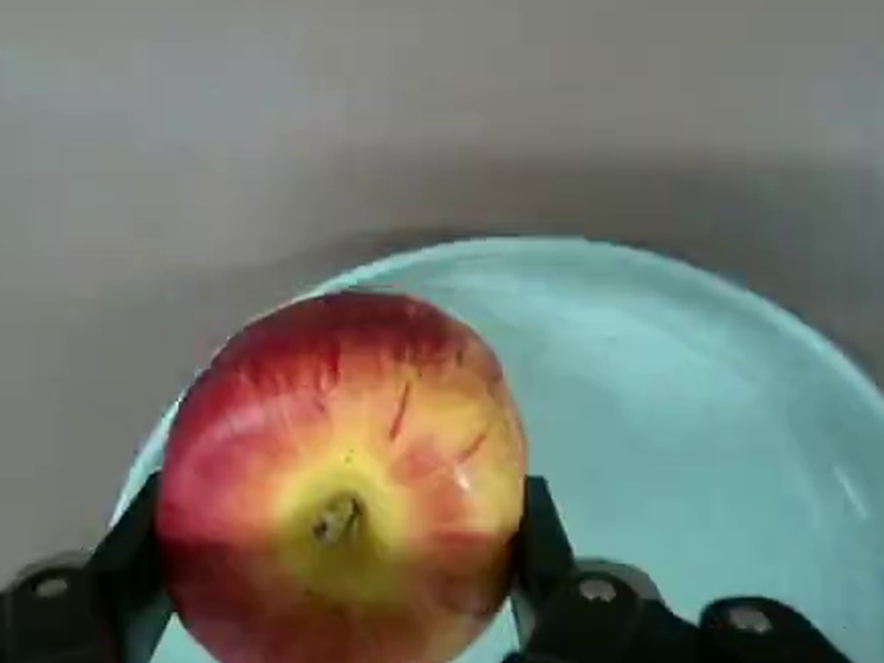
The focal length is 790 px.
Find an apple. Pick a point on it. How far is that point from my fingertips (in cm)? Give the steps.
Where the fingertips would meet: pixel (351, 505), depth ≈ 15.6 cm
Apple: pixel (341, 481), depth ≈ 11.9 cm
Ahead = object depth - fingertip depth = 11.9 - 15.6 = -3.7 cm
Right of the fingertips ≈ 0.1 cm
Down from the fingertips ≈ -1.6 cm
Straight-line distance = √(ahead² + right² + down²) = √((-3.7)² + 0.1² + (-1.6)²) = 4.0 cm
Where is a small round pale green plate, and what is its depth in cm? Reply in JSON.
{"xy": [716, 451], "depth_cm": 18.6}
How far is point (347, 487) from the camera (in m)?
0.12
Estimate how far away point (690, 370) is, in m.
0.18
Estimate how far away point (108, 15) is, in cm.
19.3
